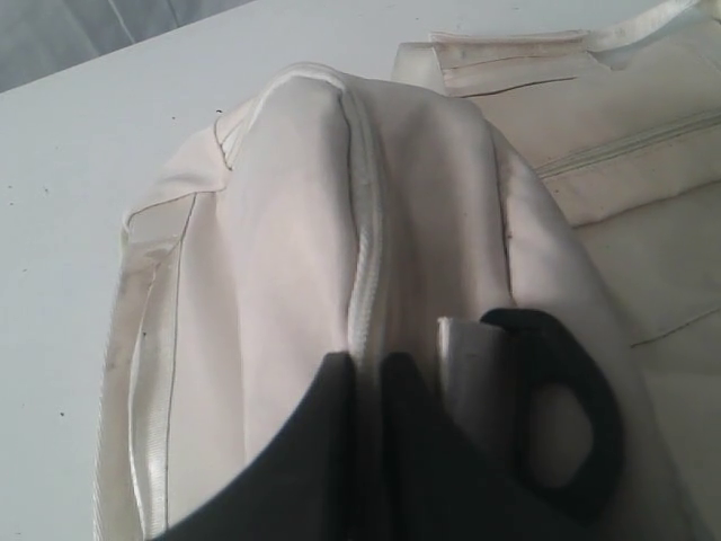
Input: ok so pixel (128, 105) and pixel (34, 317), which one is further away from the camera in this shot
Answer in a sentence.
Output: For pixel (128, 105) versus pixel (34, 317), the deeper object is pixel (128, 105).
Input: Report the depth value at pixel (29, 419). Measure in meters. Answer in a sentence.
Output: In this image, the depth of pixel (29, 419) is roughly 0.284m.
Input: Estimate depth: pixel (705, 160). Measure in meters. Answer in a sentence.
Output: The photo places pixel (705, 160) at a depth of 0.307m.
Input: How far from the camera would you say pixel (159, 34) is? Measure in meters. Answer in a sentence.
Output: Pixel (159, 34) appears at a camera distance of 0.460m.
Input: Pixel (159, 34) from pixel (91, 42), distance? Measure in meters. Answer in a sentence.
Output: Taking depth into account, pixel (159, 34) and pixel (91, 42) are 0.052m apart.
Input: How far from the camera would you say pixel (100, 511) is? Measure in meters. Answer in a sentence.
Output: In camera coordinates, pixel (100, 511) has a depth of 0.246m.
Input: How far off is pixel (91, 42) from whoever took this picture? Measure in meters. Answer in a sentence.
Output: The depth of pixel (91, 42) is 0.443m.
